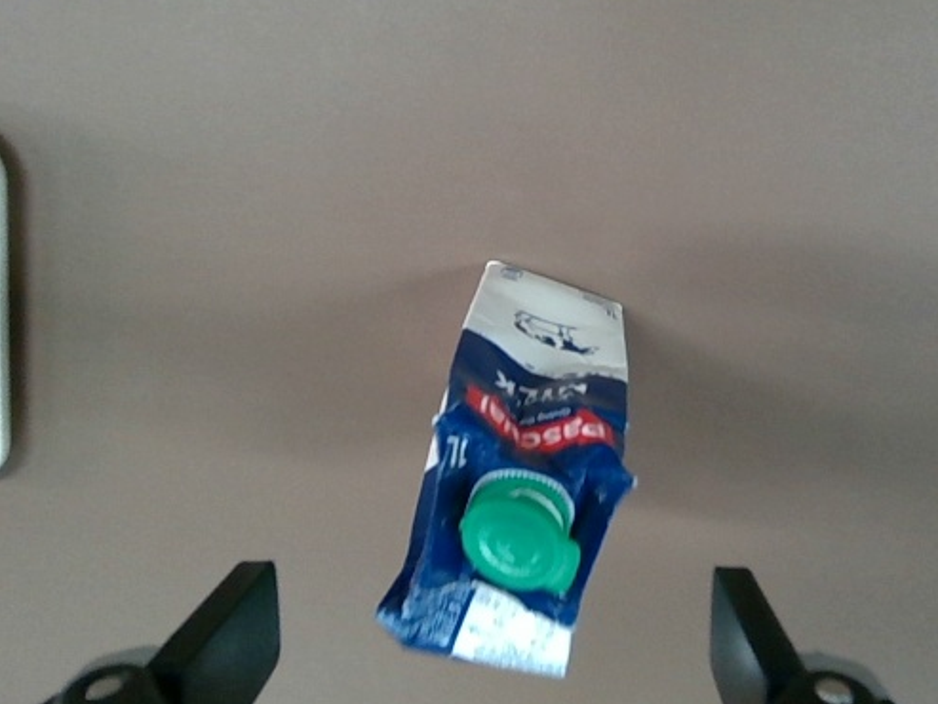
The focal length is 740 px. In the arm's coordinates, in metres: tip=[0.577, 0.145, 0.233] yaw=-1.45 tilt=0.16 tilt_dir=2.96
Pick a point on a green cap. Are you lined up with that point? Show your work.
Green cap: pixel (518, 518)
Going straight down, the gripper lands at: (519, 480)
Gap right in the image: about 0.000 m
Gap up in the image: about -0.006 m
Image right, in the arm's axes = (cos(yaw), sin(yaw)) = (cos(-1.45), sin(-1.45)) = (0.121, -0.993)
Image up, in the arm's axes = (-sin(yaw), cos(yaw)) = (0.993, 0.121)
Move = gap right * image right + gap up * image up = 0.000 * (0.121, -0.993) + (-0.006) * (0.993, 0.121) = (-0.006, -0.001) m
Target = tip + move = (0.577, 0.145) + (-0.006, -0.001) = (0.571, 0.144) m
Length of the move = sqrt((-0.006)^2 + (-0.001)^2) = 0.006 m
Lined up (within 0.02 m)? 0.006 < 0.02, so yes
